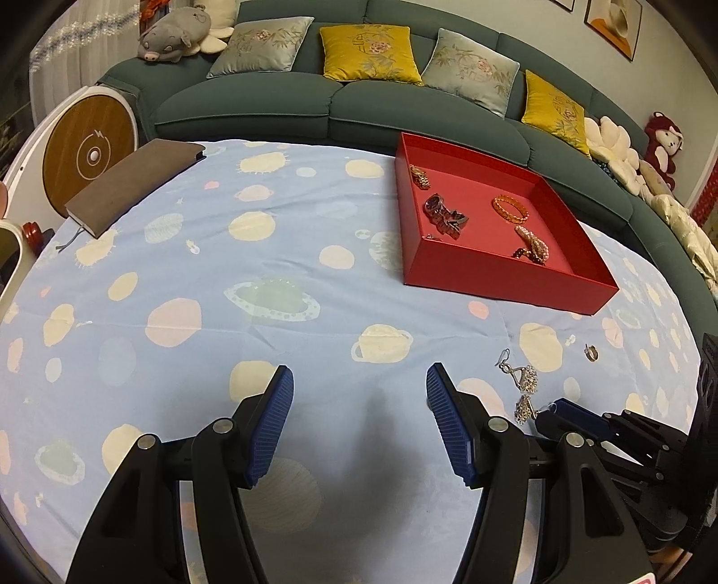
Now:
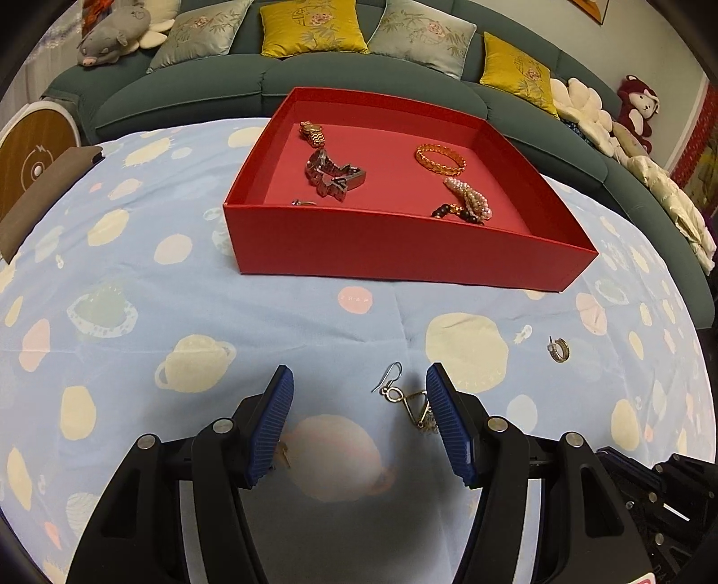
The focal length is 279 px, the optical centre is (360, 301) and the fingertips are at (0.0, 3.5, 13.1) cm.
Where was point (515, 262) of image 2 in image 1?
[567, 293]
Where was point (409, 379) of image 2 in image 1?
[513, 359]
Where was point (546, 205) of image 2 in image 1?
[583, 250]
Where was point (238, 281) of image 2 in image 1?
[404, 290]
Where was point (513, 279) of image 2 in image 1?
[563, 304]
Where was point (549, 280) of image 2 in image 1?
[585, 307]
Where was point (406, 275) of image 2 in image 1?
[503, 296]
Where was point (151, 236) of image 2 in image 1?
[309, 243]
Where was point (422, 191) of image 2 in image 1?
[502, 235]
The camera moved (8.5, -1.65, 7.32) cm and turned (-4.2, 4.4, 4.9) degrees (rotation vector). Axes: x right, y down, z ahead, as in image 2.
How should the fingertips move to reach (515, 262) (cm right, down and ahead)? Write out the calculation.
Same point in image 1: (567, 293)
Lens distortion: too large to triangulate
Depth ≈ 15.2 cm
Right of the camera ≈ 9.6 cm
Down from the camera ≈ -2.4 cm
From the fingertips = (right, down, depth) - fingertips = (9.6, -2.4, 15.2) - (0.0, 3.5, 13.1) = (9.6, -5.9, 2.1) cm
Between the fingers? no
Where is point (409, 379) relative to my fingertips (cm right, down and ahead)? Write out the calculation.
Same point in image 1: (513, 359)
Lens distortion: too large to triangulate
Depth ≈ 13.3 cm
Right of the camera = (x - centre x) * depth / focal length = (409 - 360) * 13.3 / 279 = 2.3 cm
Down from the camera = (y - centre y) * depth / focal length = (379 - 301) * 13.3 / 279 = 3.7 cm
From the fingertips = (right, down, depth) - fingertips = (2.3, 3.7, 13.3) - (0.0, 3.5, 13.1) = (2.3, 0.2, 0.2) cm
Between the fingers? maybe
